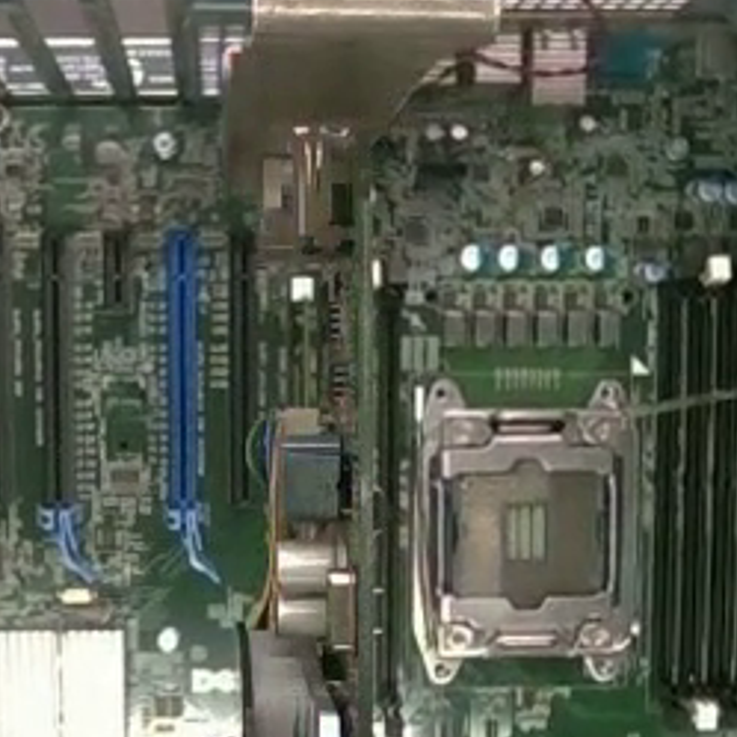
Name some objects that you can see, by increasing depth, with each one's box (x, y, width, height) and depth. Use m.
- blue expansion slot: [163, 228, 56, 355], 0.386 m
- black memory slot: [225, 231, 33, 275], 0.386 m
- black memory slot: [38, 231, 36, 272], 0.387 m
- black memory slot: [687, 296, 32, 397], 0.391 m
- silver CPU socket: [414, 379, 225, 305], 0.393 m
- black memory slot: [669, 293, 30, 403], 0.394 m
- black memory slot: [699, 290, 32, 403], 0.396 m
- black memory slot: [361, 284, 47, 441], 0.396 m
- black memory slot: [651, 290, 39, 403], 0.397 m

